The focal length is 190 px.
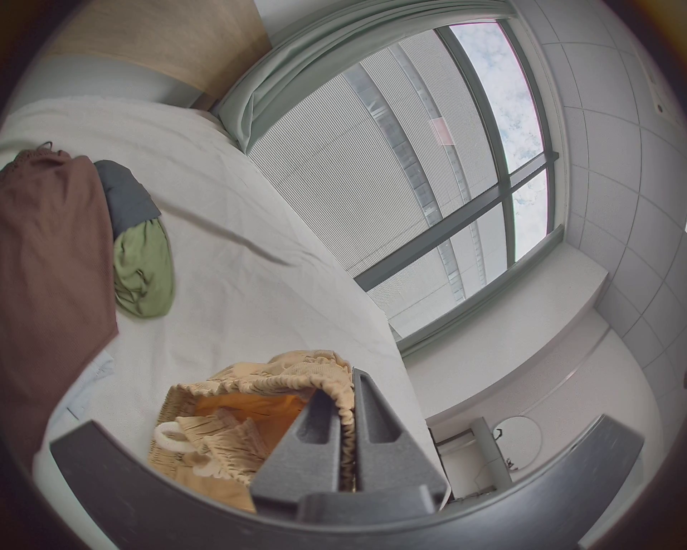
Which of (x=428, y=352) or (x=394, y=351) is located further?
(x=428, y=352)

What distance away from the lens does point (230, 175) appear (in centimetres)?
57.6

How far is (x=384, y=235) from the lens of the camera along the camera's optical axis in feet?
4.686

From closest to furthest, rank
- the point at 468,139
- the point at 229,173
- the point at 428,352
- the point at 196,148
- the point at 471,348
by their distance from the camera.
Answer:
the point at 196,148
the point at 229,173
the point at 468,139
the point at 471,348
the point at 428,352

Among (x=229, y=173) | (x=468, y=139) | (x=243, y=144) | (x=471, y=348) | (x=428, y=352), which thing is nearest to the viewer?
(x=229, y=173)

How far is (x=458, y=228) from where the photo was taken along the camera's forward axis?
134.1cm

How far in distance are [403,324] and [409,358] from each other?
417 mm

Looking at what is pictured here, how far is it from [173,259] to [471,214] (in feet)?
5.802

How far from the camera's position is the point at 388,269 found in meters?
1.484

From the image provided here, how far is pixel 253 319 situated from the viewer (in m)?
0.351

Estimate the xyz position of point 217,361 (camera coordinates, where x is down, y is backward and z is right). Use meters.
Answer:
(0.131, -0.233, -0.191)

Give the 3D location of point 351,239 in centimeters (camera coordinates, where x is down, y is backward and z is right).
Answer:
(-27.7, -138.9, 6.4)

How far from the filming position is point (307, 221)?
1.233 meters

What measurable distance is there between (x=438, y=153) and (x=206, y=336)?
62.49 inches

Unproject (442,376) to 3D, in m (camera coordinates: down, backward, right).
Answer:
(1.052, -1.637, 1.027)

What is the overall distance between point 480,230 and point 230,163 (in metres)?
1.917

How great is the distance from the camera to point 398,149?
1056 mm

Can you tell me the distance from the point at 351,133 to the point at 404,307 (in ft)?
5.079

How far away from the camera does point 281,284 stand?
514 millimetres

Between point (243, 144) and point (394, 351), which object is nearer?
point (243, 144)

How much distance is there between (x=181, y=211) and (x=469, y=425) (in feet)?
9.662

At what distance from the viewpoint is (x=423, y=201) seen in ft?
4.315

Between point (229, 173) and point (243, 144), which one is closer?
point (229, 173)
